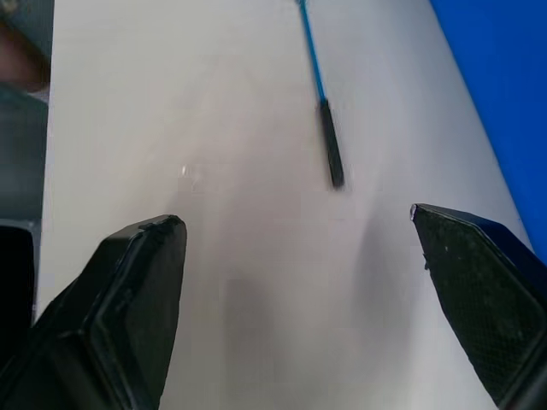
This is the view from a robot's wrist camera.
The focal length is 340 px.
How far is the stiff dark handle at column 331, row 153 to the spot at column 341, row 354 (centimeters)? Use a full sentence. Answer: The straight-line distance between the stiff dark handle at column 331, row 153 and the spot at column 341, row 354 is 8 centimeters.
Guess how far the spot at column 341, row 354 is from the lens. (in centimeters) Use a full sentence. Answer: The spot at column 341, row 354 is at a depth of 11 centimeters.
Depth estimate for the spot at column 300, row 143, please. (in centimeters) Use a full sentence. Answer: The spot at column 300, row 143 is at a depth of 14 centimeters.
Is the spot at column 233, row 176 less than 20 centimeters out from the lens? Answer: Yep.
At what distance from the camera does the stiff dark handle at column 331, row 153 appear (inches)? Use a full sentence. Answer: Relative to the camera, the stiff dark handle at column 331, row 153 sits at a depth of 5 inches.
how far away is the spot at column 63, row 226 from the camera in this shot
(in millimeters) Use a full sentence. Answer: The camera sees the spot at column 63, row 226 at a depth of 122 millimeters.
